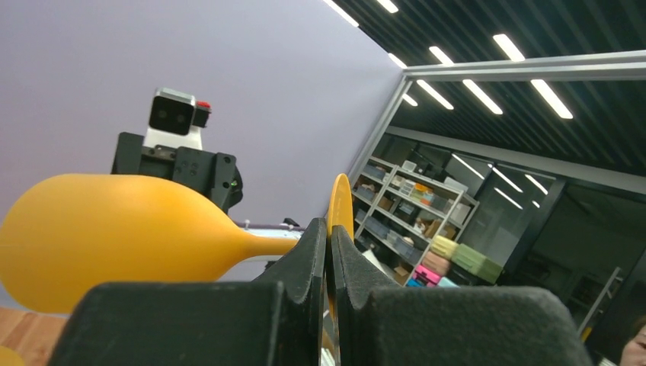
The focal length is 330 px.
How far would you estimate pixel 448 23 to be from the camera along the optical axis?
272.1cm

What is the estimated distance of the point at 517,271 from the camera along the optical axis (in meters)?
4.038

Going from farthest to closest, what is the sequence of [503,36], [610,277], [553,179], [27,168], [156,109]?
[553,179] > [610,277] > [503,36] > [27,168] > [156,109]

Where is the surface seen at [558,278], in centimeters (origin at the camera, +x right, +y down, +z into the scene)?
(275.6, 111.0, 391.0)

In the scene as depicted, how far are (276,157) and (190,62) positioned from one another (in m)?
0.297

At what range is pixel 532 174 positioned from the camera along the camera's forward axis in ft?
14.108

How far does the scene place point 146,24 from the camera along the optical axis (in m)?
0.673

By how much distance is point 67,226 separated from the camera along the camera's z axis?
153 millimetres

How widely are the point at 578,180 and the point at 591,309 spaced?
143.8 cm

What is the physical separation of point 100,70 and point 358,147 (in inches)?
25.05

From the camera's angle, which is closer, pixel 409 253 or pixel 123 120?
pixel 123 120

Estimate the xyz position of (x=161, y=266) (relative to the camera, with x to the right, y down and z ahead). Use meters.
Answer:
(-0.083, 0.040, 0.162)

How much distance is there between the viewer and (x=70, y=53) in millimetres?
640

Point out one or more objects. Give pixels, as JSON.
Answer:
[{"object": "glass", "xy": [113, 235]}]

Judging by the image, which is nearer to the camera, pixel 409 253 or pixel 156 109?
pixel 156 109

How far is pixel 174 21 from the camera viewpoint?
691 millimetres

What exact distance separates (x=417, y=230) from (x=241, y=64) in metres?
4.358

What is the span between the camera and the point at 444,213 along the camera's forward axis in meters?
4.594
